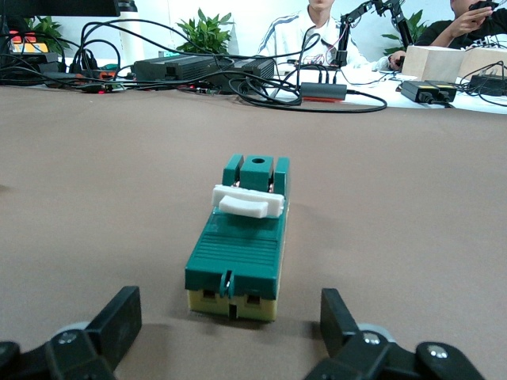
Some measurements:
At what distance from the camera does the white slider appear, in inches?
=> around 6.3 in
